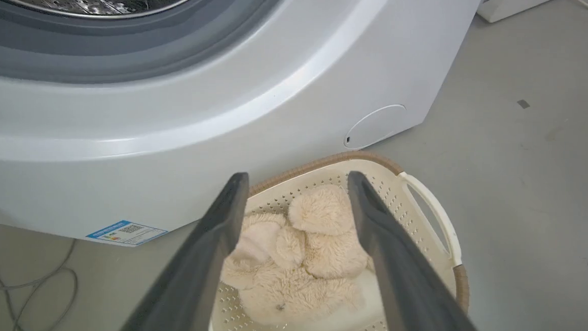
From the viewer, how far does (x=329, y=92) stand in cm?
29.2

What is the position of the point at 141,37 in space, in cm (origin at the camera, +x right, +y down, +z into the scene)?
(-14.3, -11.9, 22.9)

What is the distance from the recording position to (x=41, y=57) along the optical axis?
0.183 m

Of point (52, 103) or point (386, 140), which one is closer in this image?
point (52, 103)

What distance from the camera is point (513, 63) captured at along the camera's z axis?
0.512 meters

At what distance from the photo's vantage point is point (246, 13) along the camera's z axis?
204 mm

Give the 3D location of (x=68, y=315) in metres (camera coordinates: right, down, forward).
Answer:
(-0.458, 0.302, 0.485)

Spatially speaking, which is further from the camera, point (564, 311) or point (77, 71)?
point (564, 311)

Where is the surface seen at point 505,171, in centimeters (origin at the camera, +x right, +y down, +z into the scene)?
(38.3, 1.1, 42.4)

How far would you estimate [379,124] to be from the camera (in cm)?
40.4

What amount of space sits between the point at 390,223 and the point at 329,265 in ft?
0.915

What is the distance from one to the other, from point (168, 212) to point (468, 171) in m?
0.532

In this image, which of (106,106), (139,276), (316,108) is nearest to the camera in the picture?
(106,106)

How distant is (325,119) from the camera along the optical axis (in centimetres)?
33.5

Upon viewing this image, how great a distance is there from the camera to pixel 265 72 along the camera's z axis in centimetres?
26.1

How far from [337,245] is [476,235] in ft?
0.843

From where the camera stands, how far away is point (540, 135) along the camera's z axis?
1.431 ft

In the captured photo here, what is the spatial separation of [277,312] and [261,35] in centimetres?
32.5

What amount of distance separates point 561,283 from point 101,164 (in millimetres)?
645

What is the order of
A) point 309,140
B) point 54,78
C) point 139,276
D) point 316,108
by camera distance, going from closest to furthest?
point 54,78 < point 316,108 < point 309,140 < point 139,276

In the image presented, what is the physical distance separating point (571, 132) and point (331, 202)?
506mm

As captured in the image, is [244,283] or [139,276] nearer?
[244,283]

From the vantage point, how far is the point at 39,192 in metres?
0.267
